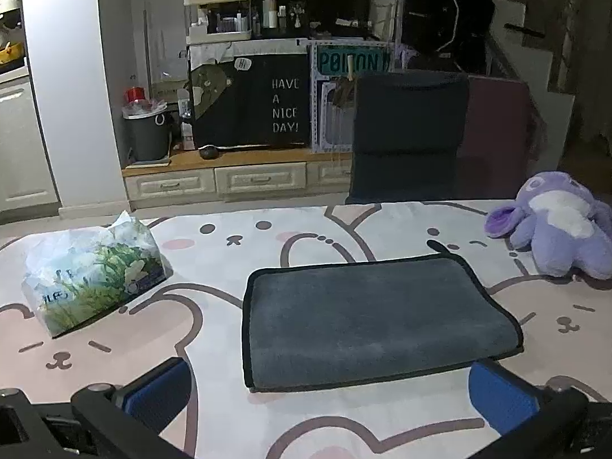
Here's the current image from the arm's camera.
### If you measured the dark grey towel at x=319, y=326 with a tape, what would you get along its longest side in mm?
300mm, roughly.

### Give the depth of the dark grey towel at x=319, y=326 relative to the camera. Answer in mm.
455mm from the camera.

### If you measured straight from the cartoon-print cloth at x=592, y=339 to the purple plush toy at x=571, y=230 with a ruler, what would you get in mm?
It's about 170mm.

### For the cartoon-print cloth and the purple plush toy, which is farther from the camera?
The purple plush toy is further.

